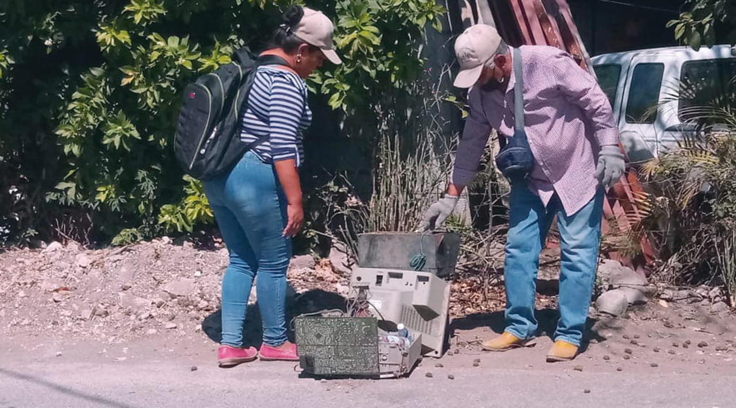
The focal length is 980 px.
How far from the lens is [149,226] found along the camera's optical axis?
23.0 feet

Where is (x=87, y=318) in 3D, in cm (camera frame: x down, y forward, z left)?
(71, 607, 174)

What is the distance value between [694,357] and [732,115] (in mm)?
1870

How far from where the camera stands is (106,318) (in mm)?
6078

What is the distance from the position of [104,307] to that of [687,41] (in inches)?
162

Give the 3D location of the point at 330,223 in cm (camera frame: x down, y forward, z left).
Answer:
(15, 720, 27)

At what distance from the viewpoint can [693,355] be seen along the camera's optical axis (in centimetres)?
536

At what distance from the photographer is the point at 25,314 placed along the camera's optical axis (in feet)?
20.3

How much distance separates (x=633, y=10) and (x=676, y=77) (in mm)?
5886

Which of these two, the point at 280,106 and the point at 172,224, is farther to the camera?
the point at 172,224

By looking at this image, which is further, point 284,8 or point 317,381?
point 284,8

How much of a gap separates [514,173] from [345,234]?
2.09 m

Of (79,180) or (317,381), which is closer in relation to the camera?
(317,381)

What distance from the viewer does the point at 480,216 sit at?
23.1ft

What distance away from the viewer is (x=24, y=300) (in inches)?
249

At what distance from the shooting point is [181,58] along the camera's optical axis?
6.27 meters

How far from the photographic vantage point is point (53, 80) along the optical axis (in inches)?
278

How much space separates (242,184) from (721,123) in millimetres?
3368

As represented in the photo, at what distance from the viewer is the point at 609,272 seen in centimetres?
647

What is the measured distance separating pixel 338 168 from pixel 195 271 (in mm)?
1340

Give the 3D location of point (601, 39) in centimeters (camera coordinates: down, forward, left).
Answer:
(-225, 1335, -318)
